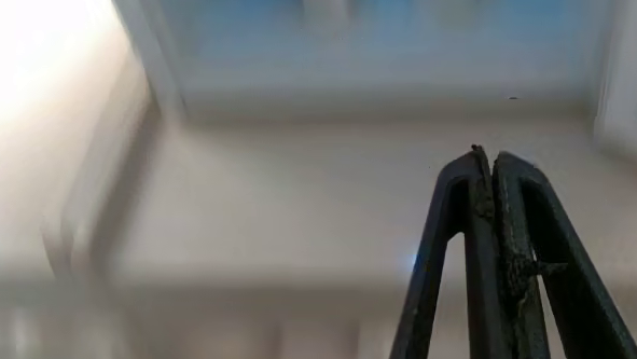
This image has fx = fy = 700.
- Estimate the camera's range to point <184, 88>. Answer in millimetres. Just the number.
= 584
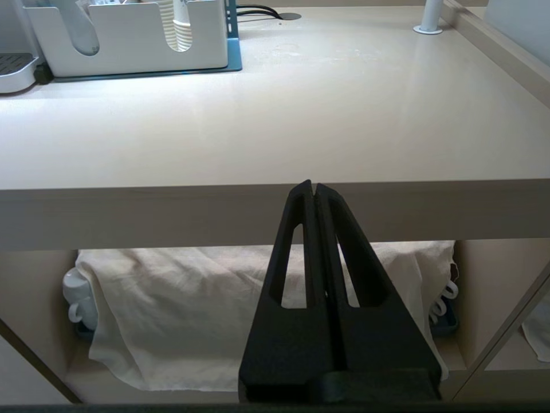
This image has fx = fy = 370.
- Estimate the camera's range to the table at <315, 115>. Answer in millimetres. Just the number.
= 497
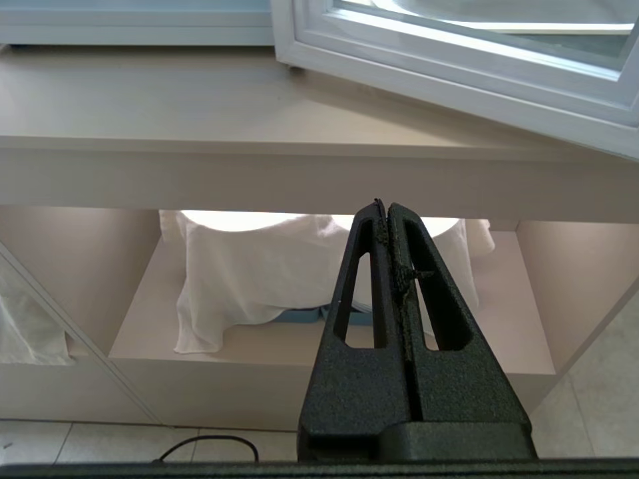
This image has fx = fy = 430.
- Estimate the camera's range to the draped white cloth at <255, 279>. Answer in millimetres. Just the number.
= 743
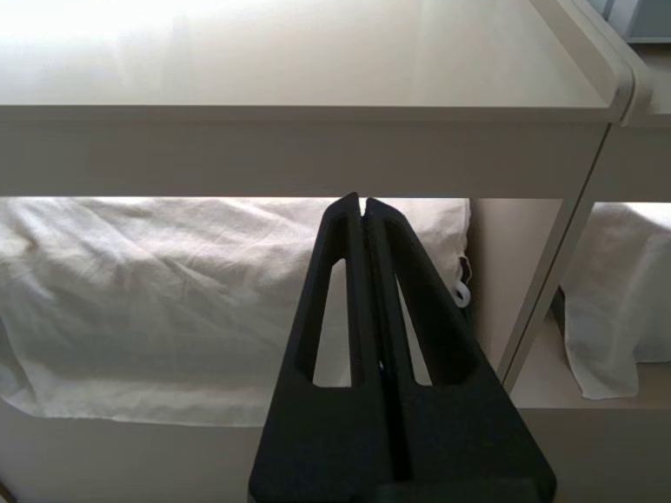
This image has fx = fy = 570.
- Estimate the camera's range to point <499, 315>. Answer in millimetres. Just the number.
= 763
